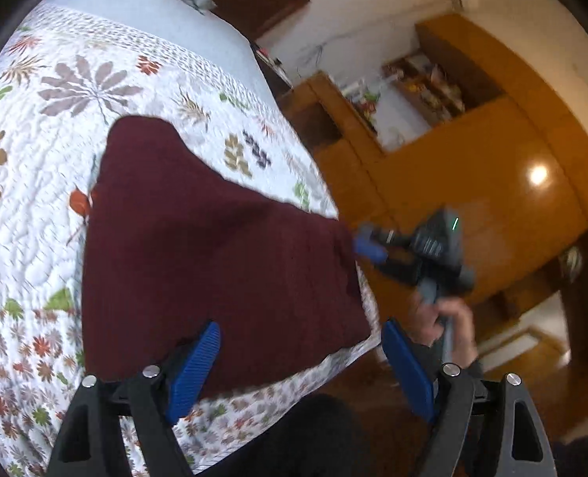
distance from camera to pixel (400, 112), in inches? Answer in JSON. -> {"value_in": 85.6}
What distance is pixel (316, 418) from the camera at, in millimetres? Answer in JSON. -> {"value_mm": 226}
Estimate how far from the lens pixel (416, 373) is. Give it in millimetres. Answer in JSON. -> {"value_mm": 67}
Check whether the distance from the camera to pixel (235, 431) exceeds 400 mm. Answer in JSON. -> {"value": false}
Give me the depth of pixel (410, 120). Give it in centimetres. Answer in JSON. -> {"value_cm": 211.4}
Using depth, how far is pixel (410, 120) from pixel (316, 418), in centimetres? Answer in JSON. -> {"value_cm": 268.3}
